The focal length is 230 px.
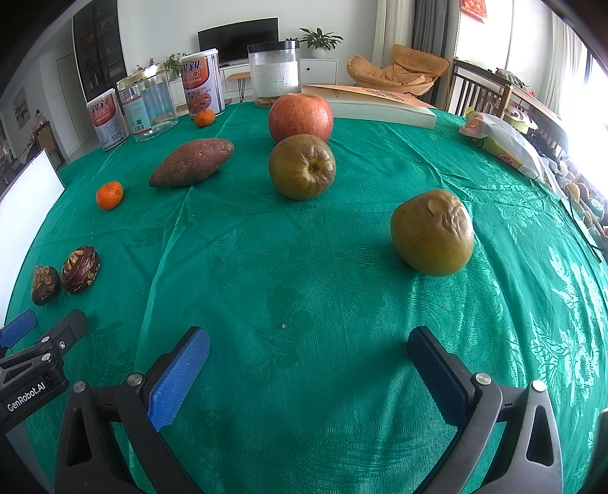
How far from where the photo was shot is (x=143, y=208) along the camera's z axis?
17.4cm

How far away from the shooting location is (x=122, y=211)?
0.175m

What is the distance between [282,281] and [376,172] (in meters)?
0.136

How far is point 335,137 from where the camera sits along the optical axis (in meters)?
0.238

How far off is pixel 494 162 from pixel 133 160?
1.714ft

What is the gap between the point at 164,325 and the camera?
0.113 m

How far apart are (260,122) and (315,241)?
226 millimetres

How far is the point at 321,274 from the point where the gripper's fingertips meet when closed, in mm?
30

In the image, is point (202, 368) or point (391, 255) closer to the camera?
point (202, 368)

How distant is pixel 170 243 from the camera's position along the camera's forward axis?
0.148 metres

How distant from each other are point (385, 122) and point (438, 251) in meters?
0.265

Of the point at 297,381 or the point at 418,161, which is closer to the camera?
the point at 297,381

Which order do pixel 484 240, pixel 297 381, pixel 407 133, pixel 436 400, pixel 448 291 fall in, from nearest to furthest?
pixel 436 400, pixel 297 381, pixel 448 291, pixel 484 240, pixel 407 133

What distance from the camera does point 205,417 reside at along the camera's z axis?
85mm

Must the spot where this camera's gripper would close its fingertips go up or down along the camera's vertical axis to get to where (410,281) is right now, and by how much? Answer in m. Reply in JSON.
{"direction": "up", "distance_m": 0.024}

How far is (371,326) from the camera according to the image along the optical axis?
11.4 centimetres

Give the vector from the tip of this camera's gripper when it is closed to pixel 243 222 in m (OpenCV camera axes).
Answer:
(-0.046, -0.064, 0.029)

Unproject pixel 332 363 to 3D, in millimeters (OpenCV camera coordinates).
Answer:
(12, 49, 104)

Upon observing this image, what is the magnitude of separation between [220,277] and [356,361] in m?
0.089

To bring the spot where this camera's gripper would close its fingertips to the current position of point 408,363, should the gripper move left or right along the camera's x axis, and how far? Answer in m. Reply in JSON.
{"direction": "right", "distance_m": 0.049}

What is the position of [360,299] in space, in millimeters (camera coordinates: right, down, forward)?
(29, 21, 124)

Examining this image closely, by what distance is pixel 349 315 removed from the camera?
0.119m

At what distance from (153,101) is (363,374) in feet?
1.424

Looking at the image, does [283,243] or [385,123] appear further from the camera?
[385,123]

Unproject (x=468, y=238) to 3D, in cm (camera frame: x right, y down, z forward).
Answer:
(8.5, -1.2, 10.2)

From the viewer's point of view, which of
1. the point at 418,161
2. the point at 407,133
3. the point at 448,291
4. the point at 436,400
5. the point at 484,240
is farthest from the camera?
the point at 407,133

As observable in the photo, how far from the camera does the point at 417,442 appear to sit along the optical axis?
3.02 inches
